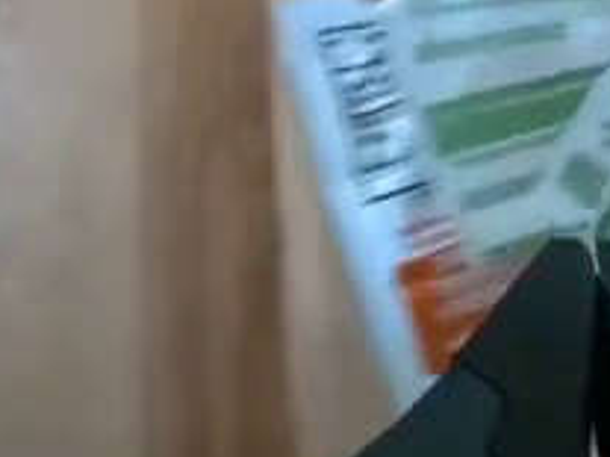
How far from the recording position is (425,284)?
0.396 feet

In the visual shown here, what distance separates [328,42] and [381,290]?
32mm

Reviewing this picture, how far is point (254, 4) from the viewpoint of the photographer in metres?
0.12

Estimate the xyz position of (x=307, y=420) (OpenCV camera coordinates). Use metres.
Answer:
(0.001, 0.022, 0.115)

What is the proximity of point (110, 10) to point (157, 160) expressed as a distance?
0.02 metres

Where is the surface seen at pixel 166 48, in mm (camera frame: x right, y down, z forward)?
(-16, -22, 119)

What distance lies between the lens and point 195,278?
0.374 ft

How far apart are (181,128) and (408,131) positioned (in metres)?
0.03

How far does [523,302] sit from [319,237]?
38mm

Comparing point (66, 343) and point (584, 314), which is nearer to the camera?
point (584, 314)

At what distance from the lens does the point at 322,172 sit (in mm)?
121

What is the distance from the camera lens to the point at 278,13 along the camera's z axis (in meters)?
0.12

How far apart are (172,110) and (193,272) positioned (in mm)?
19

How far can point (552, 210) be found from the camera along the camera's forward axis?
0.13m

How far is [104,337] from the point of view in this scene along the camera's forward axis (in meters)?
0.11

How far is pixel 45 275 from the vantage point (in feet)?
0.36

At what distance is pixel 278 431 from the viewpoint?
0.372 ft

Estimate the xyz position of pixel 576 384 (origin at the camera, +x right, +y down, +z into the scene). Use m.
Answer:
(0.021, 0.012, 0.071)
